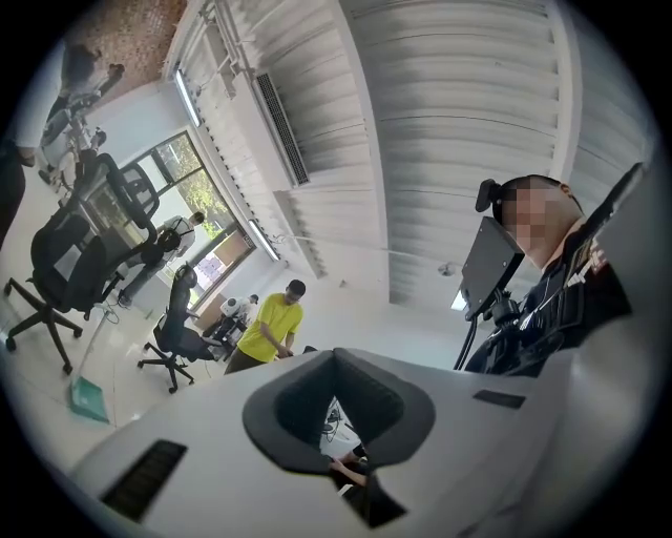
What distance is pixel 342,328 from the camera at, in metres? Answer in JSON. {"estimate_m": 4.182}
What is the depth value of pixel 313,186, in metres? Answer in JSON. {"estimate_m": 2.947}
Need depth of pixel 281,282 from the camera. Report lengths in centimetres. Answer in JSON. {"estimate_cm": 595.7}
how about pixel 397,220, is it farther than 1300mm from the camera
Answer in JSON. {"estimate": true}
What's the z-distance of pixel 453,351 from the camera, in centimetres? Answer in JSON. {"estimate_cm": 305.5}
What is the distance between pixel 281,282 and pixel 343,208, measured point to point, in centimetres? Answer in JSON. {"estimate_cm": 411.7}
